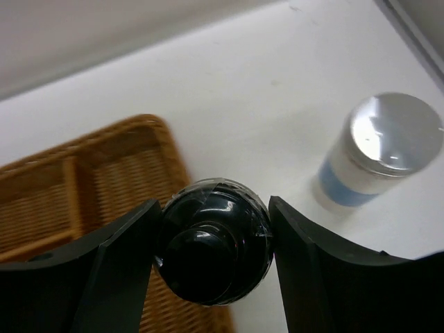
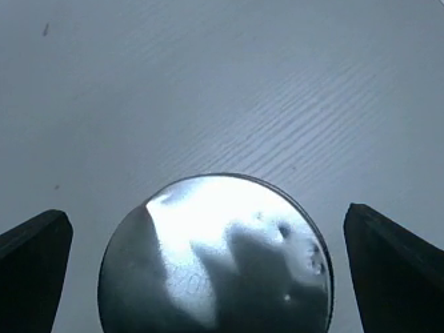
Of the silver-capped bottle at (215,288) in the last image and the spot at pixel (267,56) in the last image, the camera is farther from the spot at pixel (267,56) in the last image.
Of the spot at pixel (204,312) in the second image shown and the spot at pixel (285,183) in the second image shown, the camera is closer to the spot at pixel (204,312) in the second image shown.
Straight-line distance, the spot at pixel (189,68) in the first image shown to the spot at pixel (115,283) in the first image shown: 369 millimeters.
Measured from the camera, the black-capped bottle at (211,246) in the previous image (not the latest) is 99 millimeters away.
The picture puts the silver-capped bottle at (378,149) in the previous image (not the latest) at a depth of 173 millimeters.
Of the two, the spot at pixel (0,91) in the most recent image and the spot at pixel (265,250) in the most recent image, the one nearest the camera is the spot at pixel (265,250) in the most recent image.
